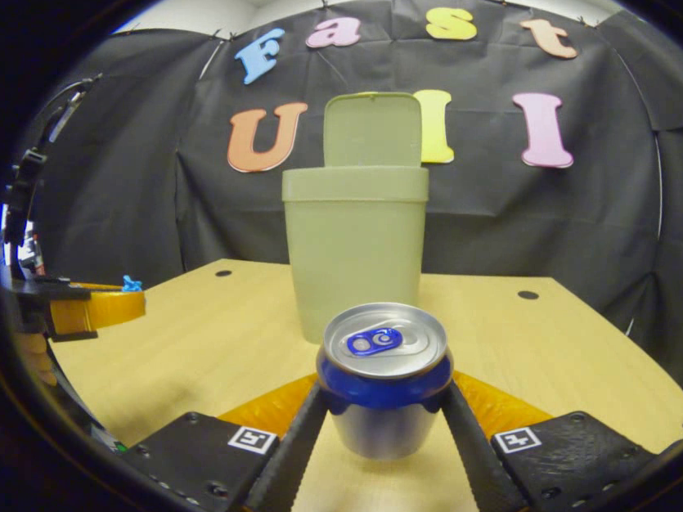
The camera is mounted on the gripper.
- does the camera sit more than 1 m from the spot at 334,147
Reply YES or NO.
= NO
